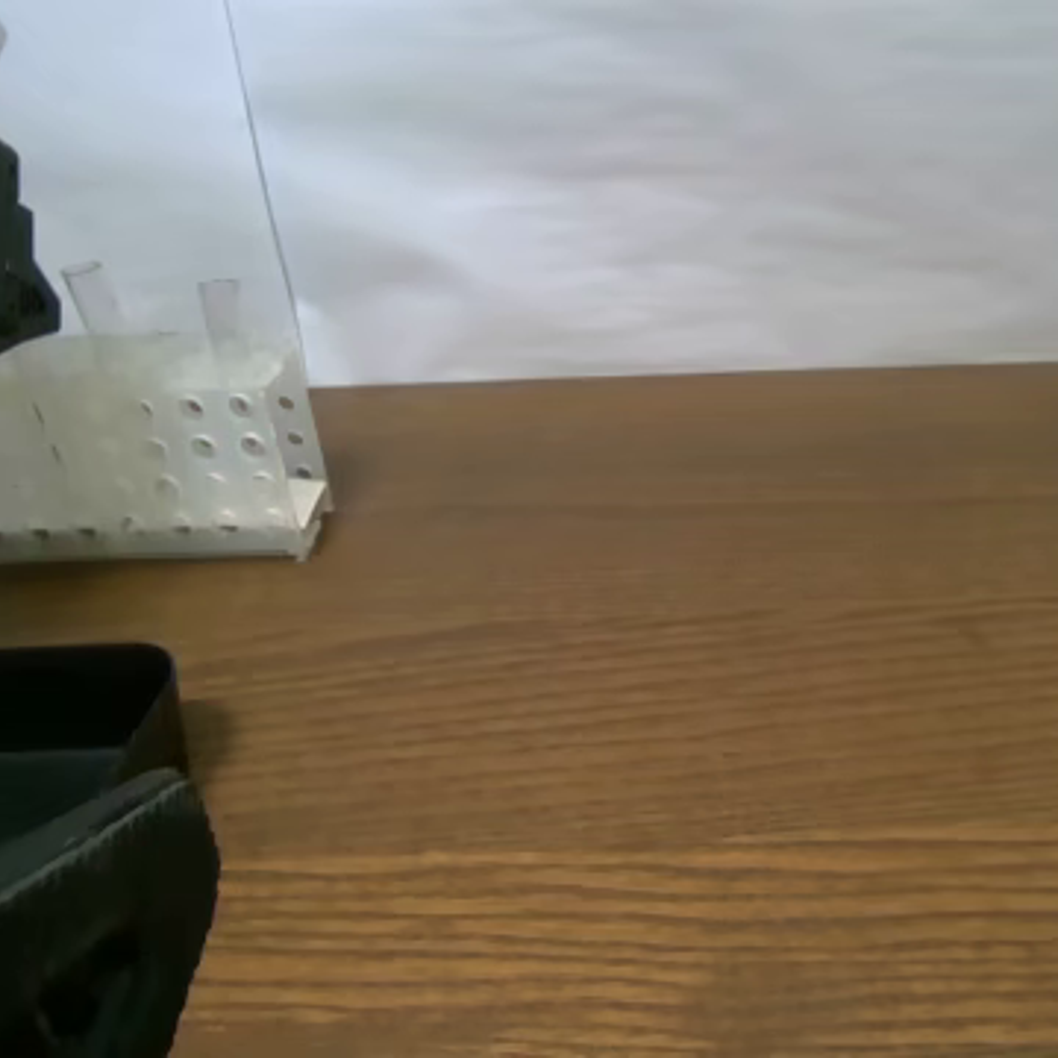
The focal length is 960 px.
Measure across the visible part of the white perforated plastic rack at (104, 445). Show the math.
Physical size: about 14.6 cm
Edges: (86, 269), (96, 556)
Size in pixels = sqrt((96 - 86)^2 + (556 - 269)^2) = 287 px
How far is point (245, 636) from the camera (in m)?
0.406
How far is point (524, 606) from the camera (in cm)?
41.8
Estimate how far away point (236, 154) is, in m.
0.546
